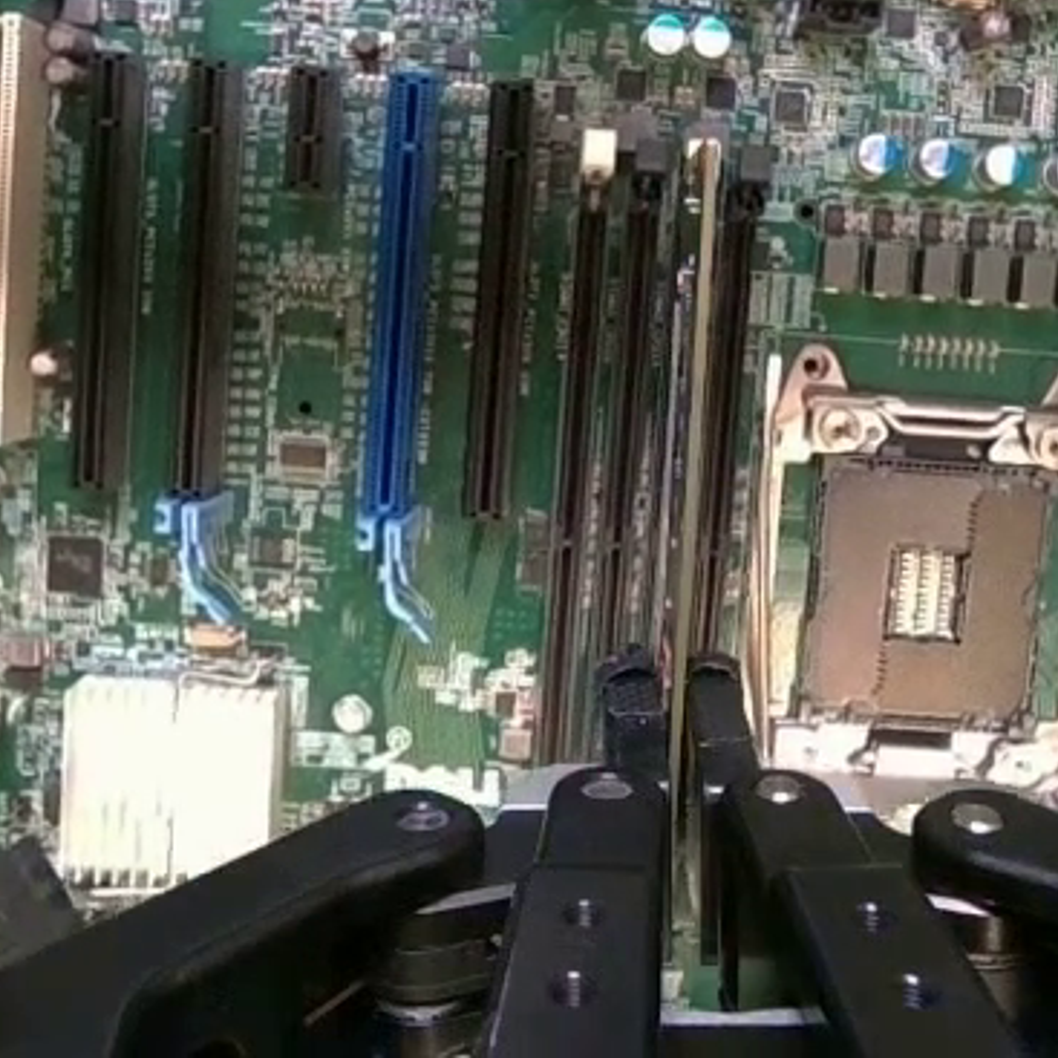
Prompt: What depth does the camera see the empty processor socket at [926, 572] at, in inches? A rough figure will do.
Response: 10 in

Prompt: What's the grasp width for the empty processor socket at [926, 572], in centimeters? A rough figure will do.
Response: 5 cm

